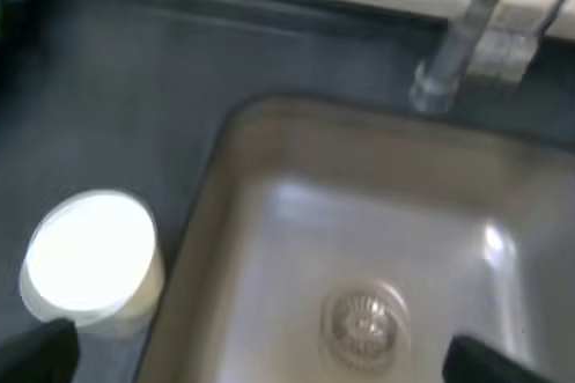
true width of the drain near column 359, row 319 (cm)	9.8
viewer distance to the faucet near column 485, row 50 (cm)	37.6
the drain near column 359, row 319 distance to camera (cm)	49.3
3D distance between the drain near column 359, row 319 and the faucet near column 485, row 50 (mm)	338
